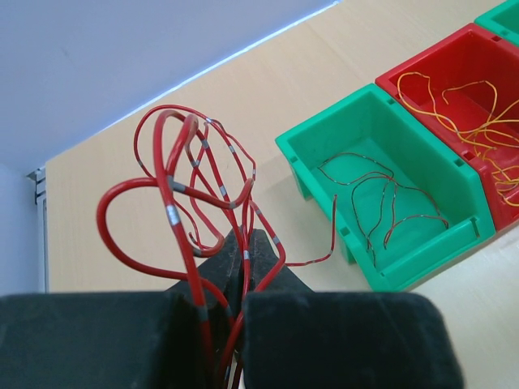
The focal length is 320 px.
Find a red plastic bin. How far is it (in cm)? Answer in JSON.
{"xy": [471, 56], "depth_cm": 33.5}
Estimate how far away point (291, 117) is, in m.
0.436
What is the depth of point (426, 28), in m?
0.443
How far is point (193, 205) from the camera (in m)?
0.408
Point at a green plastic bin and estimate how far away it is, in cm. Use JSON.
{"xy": [368, 125], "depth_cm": 36.4}
